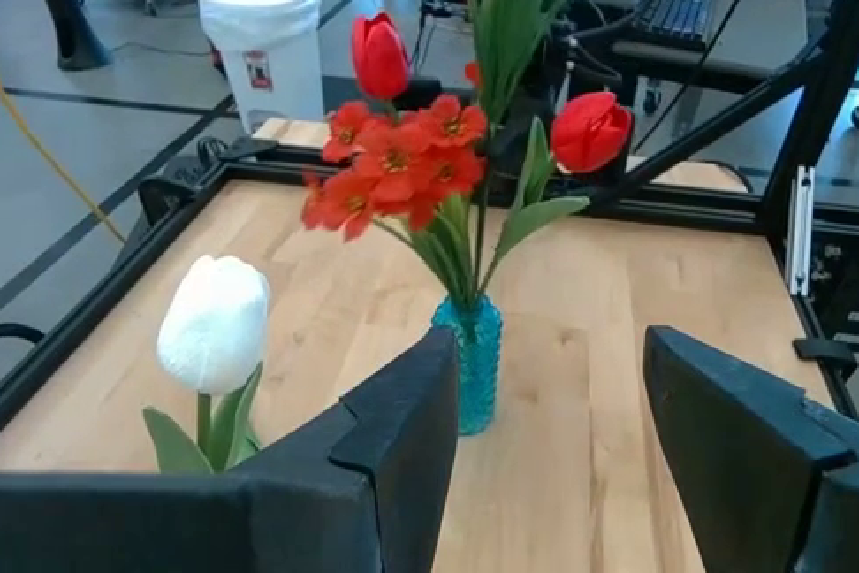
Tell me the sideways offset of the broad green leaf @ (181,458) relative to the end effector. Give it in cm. 11.5 centimetres left.
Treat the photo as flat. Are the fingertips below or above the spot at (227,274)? Below.
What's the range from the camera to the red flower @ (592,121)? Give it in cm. Around 28.1 centimetres.
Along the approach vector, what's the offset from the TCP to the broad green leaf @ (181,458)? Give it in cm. Around 5.8 centimetres.
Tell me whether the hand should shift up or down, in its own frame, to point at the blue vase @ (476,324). Down.
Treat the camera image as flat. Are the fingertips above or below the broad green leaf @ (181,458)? Above.
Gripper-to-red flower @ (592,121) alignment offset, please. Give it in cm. 3.6 centimetres right, then 2.3 centimetres up.
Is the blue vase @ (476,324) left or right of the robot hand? Left.
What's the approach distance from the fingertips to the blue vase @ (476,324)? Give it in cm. Around 29.3 centimetres.
